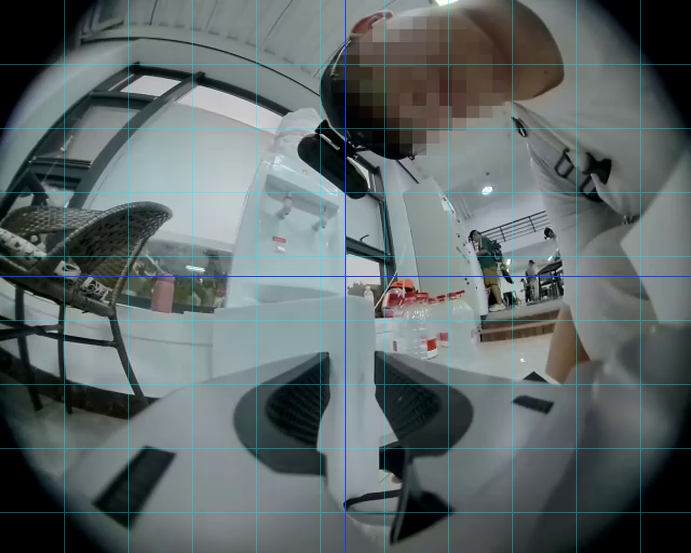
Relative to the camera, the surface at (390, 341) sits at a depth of 1.05m.
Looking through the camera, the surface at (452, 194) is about 5.17m away.
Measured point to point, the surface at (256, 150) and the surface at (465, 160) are 3.22m apart.
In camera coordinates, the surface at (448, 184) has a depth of 2.64m.
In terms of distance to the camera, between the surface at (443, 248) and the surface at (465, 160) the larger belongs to the surface at (465, 160).
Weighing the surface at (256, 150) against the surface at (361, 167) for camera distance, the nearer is the surface at (256, 150).
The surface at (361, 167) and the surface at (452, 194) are 4.96m apart.
